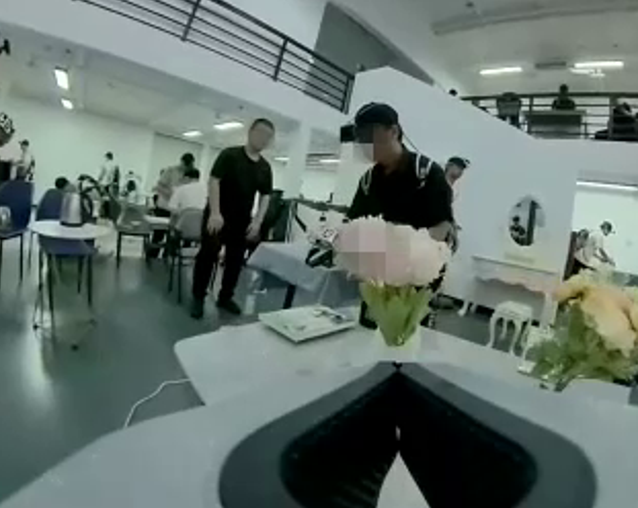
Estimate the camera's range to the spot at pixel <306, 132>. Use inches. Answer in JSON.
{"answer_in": 197.1}
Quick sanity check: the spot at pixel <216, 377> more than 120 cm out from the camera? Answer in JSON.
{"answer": false}
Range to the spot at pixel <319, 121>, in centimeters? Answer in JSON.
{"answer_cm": 511.4}
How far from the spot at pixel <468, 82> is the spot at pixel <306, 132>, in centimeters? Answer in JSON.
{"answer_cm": 581.1}
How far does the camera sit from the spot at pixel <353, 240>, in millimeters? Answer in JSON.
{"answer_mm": 352}
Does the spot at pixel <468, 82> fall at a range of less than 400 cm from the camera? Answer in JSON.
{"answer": false}
